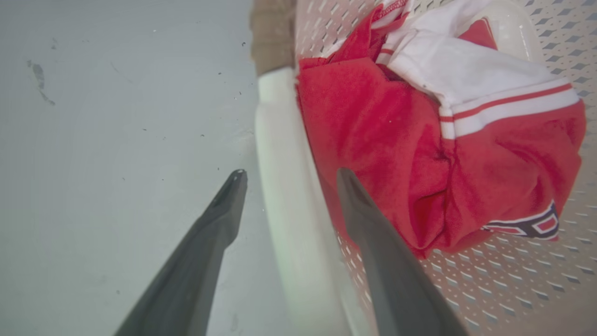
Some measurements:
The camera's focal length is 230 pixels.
Estimate the distance between the camera and pixel (415, 202). Answer: approximately 16.7 cm
Between pixel (112, 60) and pixel (424, 215), which is nearer the lens? Answer: pixel (424, 215)
Depth to pixel (340, 96), please. Answer: approximately 18.4 cm
Distance of pixel (490, 136) from camera < 35 cm? Yes or no? Answer: yes
depth from camera for pixel (526, 77) Answer: approximately 15.4 cm
Pixel (379, 83): more than 7.5 cm from the lens or not? Yes or no? Answer: yes
Between pixel (415, 202) and pixel (379, 83), how far is it? Answer: approximately 9.4 cm
